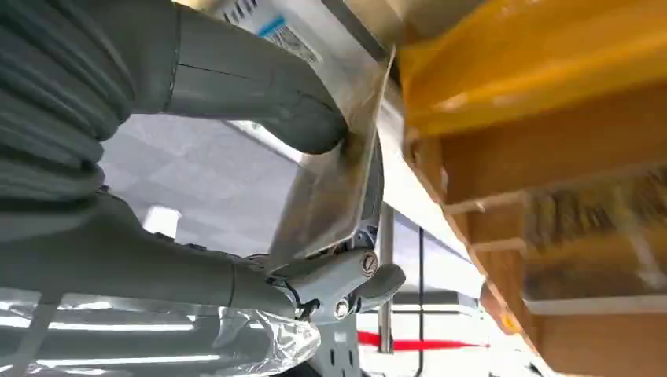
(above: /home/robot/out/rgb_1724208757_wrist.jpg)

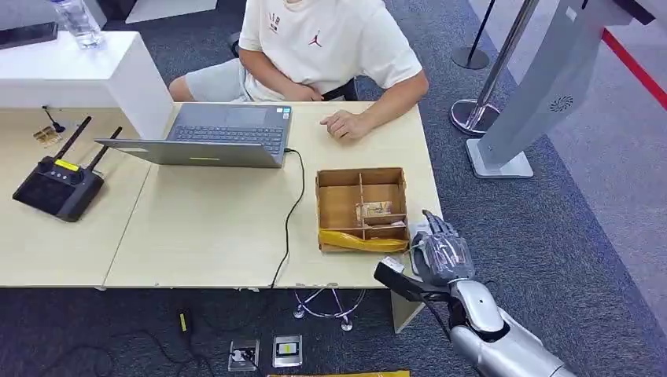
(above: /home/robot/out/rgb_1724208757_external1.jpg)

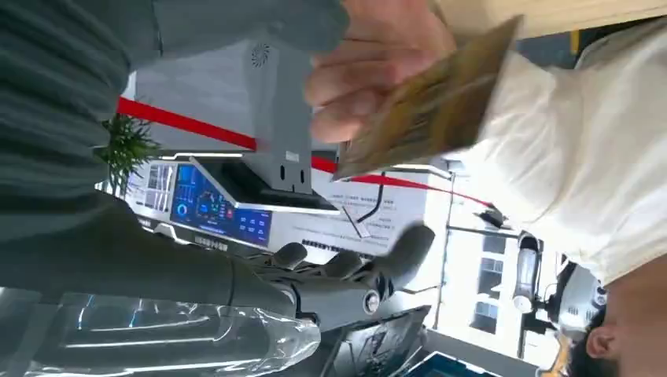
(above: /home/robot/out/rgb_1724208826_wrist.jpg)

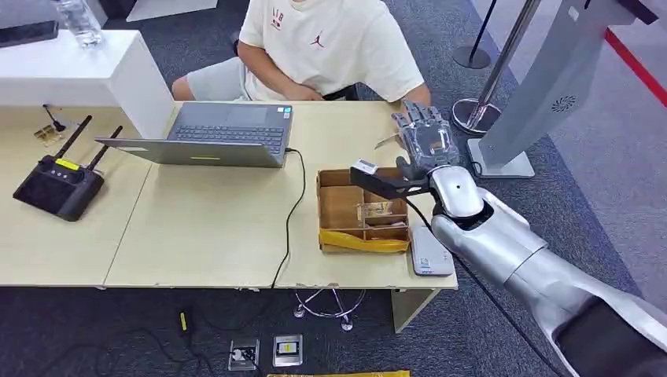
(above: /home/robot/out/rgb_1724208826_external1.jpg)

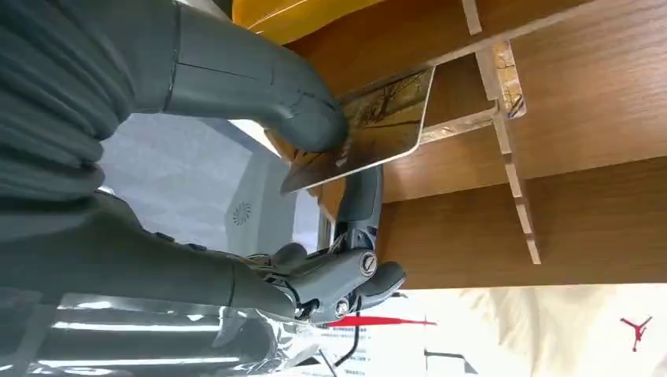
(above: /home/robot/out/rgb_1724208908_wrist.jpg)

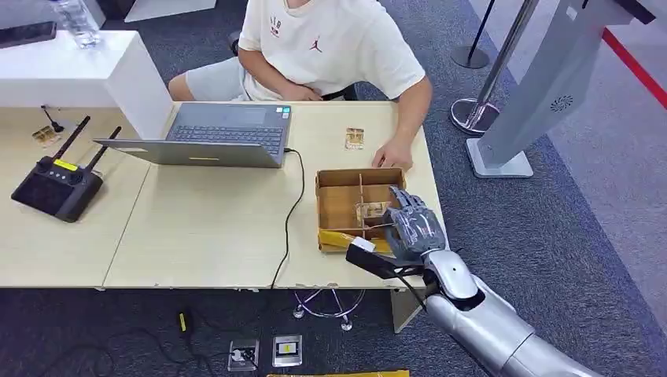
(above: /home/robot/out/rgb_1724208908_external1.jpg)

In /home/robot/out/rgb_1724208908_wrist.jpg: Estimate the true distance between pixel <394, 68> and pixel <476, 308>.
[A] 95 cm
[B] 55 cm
[B]
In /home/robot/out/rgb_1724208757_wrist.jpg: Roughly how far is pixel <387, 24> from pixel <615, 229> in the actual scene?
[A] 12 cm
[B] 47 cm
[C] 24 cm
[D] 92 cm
[A]
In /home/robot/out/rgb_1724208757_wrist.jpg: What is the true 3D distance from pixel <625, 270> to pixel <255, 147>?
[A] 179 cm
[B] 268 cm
[A]
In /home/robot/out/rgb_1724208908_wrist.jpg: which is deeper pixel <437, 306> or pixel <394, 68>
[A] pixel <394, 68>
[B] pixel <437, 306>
[B]
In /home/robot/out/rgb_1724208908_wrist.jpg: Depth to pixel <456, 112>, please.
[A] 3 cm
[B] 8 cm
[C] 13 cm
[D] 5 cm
[C]
